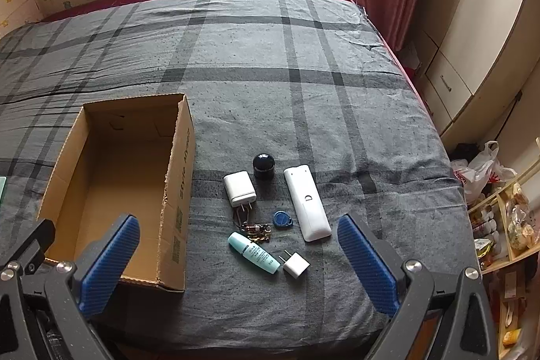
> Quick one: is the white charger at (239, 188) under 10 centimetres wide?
Yes.
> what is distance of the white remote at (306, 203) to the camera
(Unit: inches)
Roughly 14.7 inches.
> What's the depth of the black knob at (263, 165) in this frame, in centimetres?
Its depth is about 39.8 centimetres.
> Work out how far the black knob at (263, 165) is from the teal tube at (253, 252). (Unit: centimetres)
Close to 14.3 centimetres.
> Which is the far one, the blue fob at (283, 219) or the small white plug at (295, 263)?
That would be the blue fob.
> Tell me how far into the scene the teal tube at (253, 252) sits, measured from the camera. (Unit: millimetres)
About 326 millimetres from the camera.
